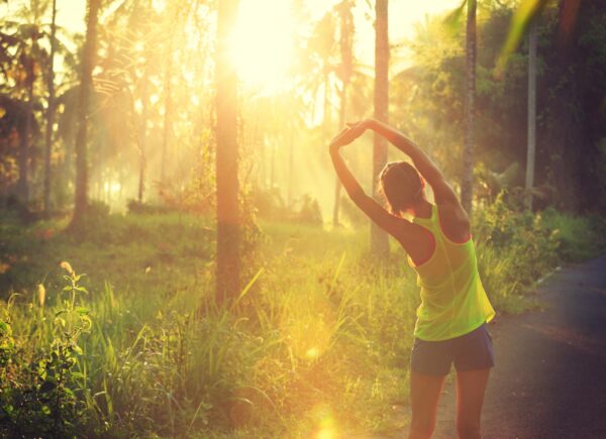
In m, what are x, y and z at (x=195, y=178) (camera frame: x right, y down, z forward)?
(-1.50, -0.58, 9.20)

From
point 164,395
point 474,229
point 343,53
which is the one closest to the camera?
point 164,395

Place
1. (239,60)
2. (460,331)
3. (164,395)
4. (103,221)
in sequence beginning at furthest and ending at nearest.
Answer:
(103,221) → (239,60) → (164,395) → (460,331)

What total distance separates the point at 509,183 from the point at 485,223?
13.2 metres

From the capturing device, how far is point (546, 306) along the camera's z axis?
11.8 m

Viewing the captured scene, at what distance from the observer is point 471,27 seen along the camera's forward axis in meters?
15.9

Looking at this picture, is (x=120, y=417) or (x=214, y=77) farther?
(x=214, y=77)

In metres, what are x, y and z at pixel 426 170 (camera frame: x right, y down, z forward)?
(0.64, -0.25, 3.39)

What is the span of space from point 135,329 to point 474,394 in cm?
475

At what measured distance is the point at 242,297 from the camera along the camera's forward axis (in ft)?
27.5

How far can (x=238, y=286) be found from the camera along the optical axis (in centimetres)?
859

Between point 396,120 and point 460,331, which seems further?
point 396,120

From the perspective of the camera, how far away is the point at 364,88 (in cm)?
4000

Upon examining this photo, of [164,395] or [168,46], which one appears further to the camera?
[168,46]

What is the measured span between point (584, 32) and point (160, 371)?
27971mm

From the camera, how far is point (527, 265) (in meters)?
15.4

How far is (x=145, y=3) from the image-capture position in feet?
32.8

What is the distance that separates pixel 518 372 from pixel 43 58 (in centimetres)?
3946

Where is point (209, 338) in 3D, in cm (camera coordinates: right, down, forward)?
(-86, 110, 608)

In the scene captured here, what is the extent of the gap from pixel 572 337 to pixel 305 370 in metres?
4.62

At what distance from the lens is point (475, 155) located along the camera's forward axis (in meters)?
31.6

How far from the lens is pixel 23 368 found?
5.35m

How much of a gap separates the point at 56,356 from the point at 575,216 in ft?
89.4
